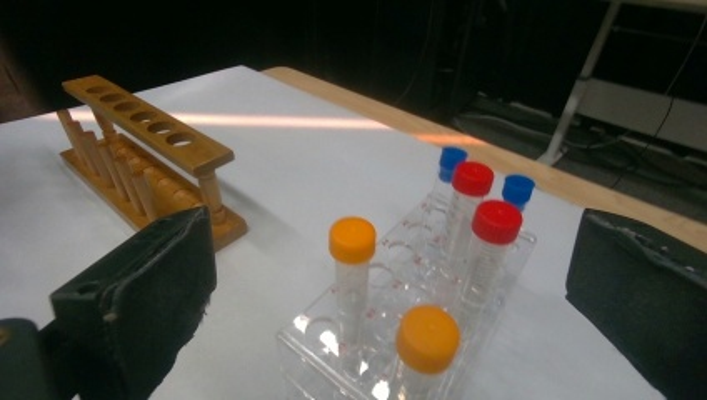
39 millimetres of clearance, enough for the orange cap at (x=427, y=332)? Yes
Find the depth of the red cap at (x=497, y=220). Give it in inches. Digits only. 6.3
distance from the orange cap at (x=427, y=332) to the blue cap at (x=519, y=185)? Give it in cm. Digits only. 11.6
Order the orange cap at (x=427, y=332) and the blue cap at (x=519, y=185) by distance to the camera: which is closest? orange cap
